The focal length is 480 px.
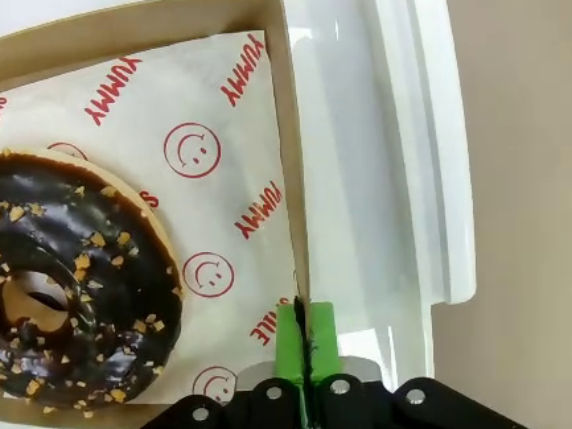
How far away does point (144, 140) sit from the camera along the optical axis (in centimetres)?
14.4

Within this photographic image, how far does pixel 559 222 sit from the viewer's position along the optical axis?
17.4cm

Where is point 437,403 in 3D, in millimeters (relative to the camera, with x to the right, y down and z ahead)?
(34, 43, 99)

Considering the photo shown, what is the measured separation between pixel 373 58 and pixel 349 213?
0.051 meters

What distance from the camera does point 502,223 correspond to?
171 mm

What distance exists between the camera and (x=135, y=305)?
13.3 centimetres

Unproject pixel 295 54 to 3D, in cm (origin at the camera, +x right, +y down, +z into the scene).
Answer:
(0.3, -4.7, 13.7)

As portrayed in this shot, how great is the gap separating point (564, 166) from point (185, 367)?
0.538 ft

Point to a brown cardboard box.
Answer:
[286,137]

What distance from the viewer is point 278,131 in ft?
0.476

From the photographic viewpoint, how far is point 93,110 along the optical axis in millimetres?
138

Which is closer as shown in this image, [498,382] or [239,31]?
[239,31]

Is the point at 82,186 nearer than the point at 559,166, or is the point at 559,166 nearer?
the point at 82,186

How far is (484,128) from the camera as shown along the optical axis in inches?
6.14

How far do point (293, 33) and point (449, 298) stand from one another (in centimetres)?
9.7

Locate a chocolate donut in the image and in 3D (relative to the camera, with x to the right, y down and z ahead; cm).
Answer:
[41,276], at (-7.7, 2.0, 13.8)

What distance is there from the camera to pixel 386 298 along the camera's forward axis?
0.170 m

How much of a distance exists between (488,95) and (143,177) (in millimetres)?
119
